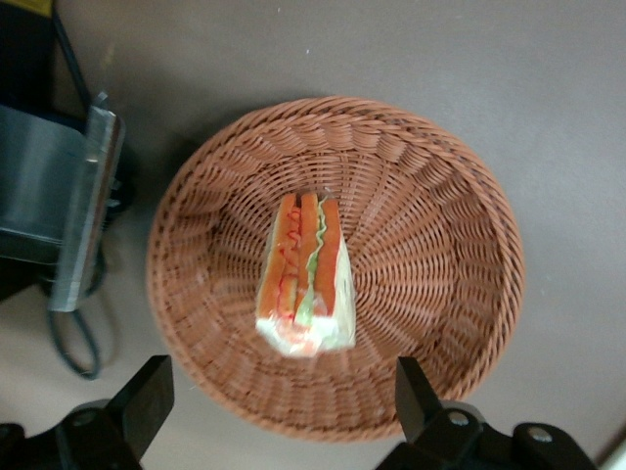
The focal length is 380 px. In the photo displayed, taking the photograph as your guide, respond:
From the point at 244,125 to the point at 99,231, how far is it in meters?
0.128

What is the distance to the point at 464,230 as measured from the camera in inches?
11.98

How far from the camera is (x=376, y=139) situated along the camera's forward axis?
0.908ft

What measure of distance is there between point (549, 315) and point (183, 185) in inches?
13.40

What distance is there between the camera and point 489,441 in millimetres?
101

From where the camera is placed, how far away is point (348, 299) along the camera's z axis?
0.261m

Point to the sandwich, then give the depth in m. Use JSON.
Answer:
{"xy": [306, 278], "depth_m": 0.235}

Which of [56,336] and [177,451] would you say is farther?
[177,451]

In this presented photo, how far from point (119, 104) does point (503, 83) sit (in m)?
0.309

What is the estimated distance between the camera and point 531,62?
286 millimetres

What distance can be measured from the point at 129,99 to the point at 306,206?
0.175m

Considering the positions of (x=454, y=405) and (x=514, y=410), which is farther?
(x=514, y=410)

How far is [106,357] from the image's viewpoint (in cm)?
39.6

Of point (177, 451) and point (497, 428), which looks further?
point (177, 451)

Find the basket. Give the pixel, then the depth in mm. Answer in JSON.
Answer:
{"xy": [430, 254], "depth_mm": 323}

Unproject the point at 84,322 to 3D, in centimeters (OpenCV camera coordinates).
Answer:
(-23.5, 8.4, 38.3)

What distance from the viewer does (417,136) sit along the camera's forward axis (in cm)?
25.4

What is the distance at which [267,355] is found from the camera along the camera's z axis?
366mm

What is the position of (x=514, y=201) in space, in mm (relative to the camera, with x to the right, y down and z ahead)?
(168, -33, 319)
